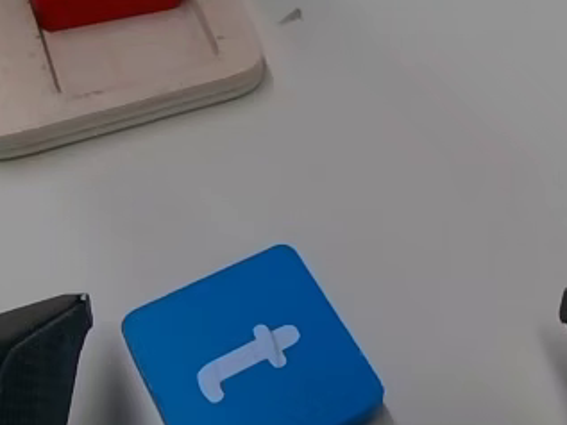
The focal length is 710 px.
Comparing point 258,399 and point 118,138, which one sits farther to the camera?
point 118,138

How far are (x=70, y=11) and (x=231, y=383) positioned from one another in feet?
0.29

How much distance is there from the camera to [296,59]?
0.15 metres

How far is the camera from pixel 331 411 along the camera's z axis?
100mm

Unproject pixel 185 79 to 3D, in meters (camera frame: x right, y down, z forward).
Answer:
(-0.020, -0.027, 0.143)

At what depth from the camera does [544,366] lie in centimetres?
11.7

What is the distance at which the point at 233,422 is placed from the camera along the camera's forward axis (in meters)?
0.10

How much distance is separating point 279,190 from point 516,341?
0.166 feet

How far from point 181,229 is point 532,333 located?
0.06 meters

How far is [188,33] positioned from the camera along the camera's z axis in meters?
0.15

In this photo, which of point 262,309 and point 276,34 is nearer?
point 262,309

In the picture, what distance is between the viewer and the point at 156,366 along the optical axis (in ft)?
0.34

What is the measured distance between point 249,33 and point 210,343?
75 millimetres

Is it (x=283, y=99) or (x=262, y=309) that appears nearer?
(x=262, y=309)

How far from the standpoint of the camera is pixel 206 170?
0.14m

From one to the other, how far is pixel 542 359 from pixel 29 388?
0.271 feet

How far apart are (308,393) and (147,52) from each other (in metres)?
0.08

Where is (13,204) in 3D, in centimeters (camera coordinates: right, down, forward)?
(-5.1, -0.1, 13.2)

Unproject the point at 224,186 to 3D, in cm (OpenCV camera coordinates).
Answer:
(-1.1, -0.5, 13.6)

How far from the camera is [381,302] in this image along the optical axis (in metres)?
0.12

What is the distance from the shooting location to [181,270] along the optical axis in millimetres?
124
